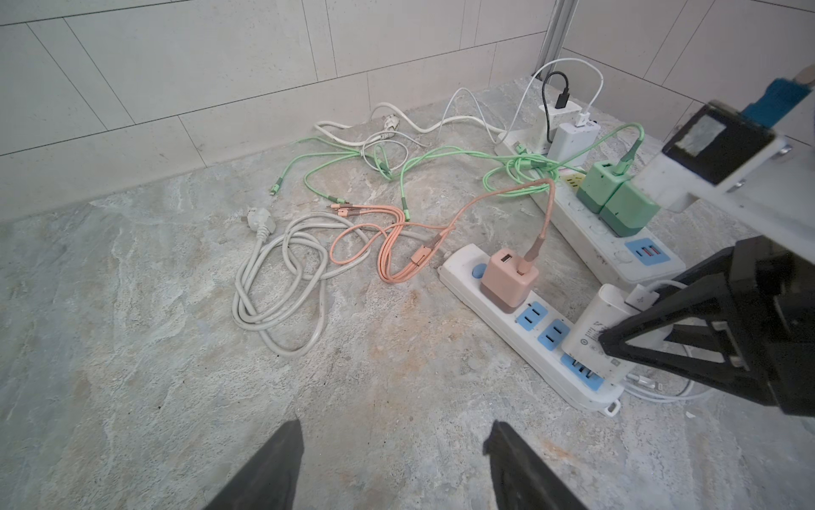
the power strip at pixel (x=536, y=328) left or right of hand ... right
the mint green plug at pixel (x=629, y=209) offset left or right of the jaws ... 10.3 inches to the right
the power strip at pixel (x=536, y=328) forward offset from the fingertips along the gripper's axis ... 6.0 inches
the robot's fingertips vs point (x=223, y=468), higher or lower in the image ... higher
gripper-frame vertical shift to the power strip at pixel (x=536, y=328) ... 3.2 inches down
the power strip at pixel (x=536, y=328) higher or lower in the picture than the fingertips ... higher
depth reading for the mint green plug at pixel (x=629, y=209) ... 12.6 inches
